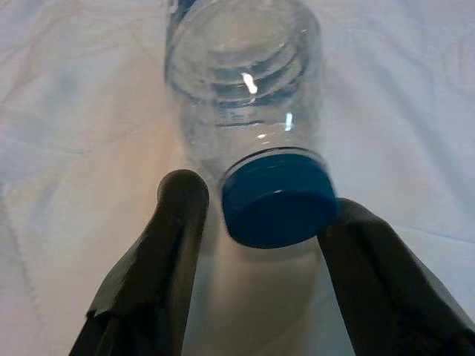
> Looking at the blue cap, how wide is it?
about 1.1 in
